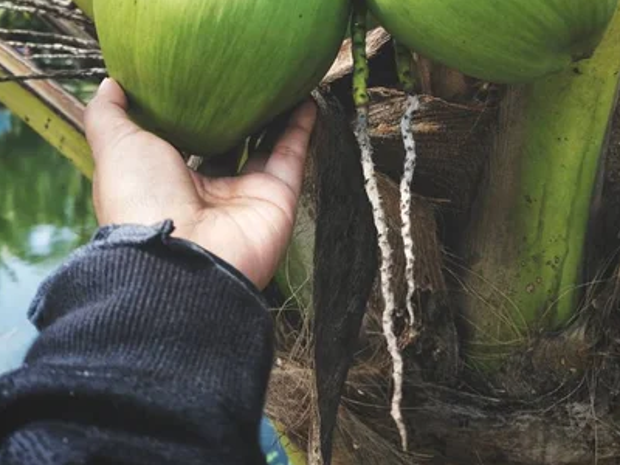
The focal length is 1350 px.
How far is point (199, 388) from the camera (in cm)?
79.3
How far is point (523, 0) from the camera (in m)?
0.860
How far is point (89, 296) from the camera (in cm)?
83.0
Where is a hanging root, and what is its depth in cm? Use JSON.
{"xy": [377, 217], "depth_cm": 86.2}
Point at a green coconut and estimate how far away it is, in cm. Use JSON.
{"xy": [223, 2], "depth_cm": 86.5}
